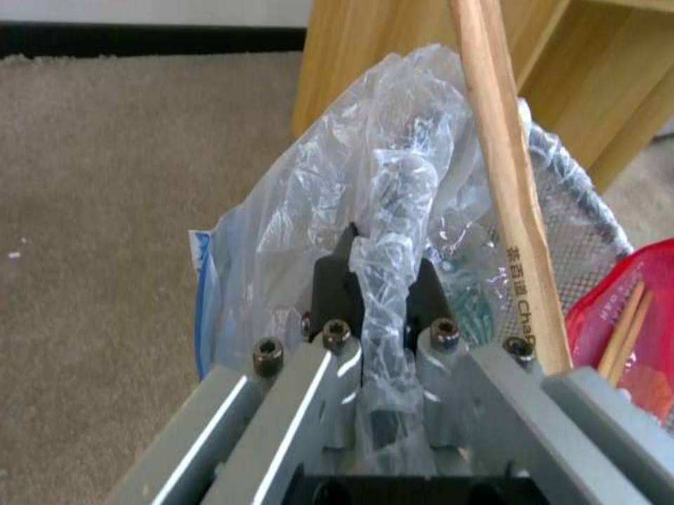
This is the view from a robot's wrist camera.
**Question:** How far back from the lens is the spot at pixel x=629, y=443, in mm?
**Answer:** 63 millimetres

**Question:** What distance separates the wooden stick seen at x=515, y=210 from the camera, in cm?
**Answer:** 11.9 centimetres

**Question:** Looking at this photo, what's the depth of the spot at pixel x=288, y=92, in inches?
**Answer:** 31.6 inches

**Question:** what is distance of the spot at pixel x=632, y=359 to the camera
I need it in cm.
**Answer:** 18.6 centimetres

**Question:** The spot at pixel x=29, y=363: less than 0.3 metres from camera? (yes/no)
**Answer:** no

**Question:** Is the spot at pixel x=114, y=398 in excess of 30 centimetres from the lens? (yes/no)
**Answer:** yes

